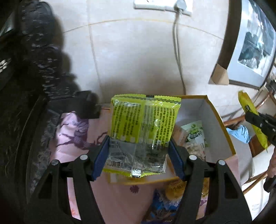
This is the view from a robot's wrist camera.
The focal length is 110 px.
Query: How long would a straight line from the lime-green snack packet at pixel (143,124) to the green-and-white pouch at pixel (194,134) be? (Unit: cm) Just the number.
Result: 31
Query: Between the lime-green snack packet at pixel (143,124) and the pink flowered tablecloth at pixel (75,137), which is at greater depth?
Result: pink flowered tablecloth
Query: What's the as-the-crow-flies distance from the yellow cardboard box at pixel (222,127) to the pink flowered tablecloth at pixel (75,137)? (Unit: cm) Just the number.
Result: 50
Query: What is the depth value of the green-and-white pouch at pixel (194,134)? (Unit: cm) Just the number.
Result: 33
